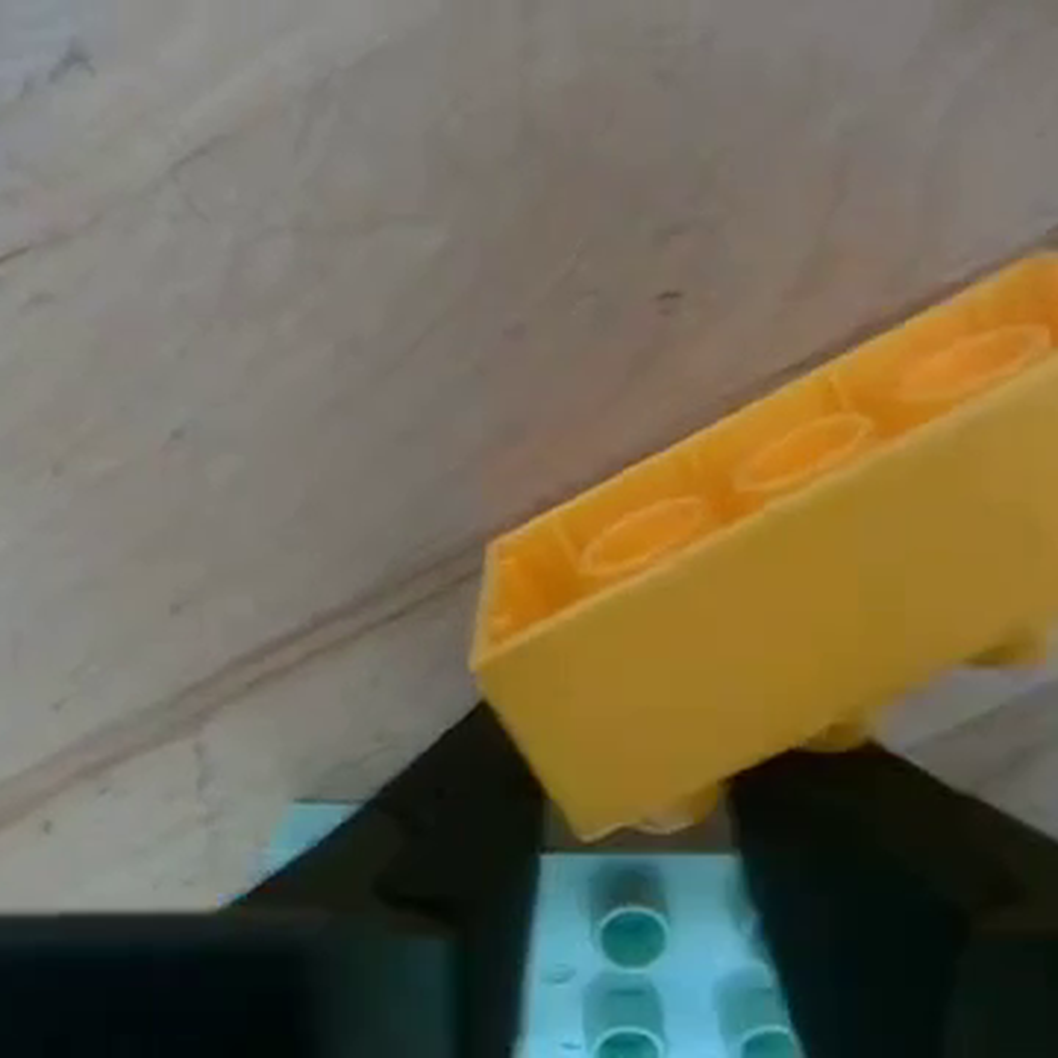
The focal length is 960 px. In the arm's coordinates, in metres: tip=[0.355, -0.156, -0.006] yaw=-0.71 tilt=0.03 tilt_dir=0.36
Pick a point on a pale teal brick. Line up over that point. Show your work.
Pale teal brick: pixel (624, 956)
Where the gripper would land: (623, 700)
Offset right in the image ≈ -0.001 m
Offset up in the image ≈ -0.026 m
Image right, in the arm's axes = (cos(yaw), sin(yaw)) = (cos(-0.71), sin(-0.71)) = (0.758, -0.652)
Image up, in the arm's axes = (-sin(yaw), cos(yaw)) = (0.652, 0.758)
Move = offset right · image right + offset up · image up = -0.001 · (0.758, -0.652) + (-0.026) · (0.652, 0.758) = (-0.018, -0.019) m
Goal = tip + move = (0.355, -0.156) + (-0.018, -0.019) = (0.337, -0.175) m
Distance to move = √((-0.018)² + (-0.019)²) = 0.026 m
Lined up before the move (within 0.02 m)? 0.026 ≥ 0.02, so no
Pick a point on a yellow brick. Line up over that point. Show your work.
Yellow brick: pixel (900, 504)
Where the gripper would land: (623, 700)
Offset right in the image ≈ 0.016 m
Offset up in the image ≈ 0.034 m
Image right, in the arm's axes = (cos(yaw), sin(yaw)) = (cos(-0.71), sin(-0.71)) = (0.758, -0.652)
Image up, in the arm's axes = (-sin(yaw), cos(yaw)) = (0.652, 0.758)
Move = offset right · image right + offset up · image up = 0.016 · (0.758, -0.652) + 0.034 · (0.652, 0.758) = (0.034, 0.015) m
Goal = tip + move = (0.355, -0.156) + (0.034, 0.015) = (0.389, -0.141) m
Distance to move = √(0.034² + 0.015²) = 0.037 m
Lined up before the move (within 0.02 m)? 0.037 ≥ 0.02, so no
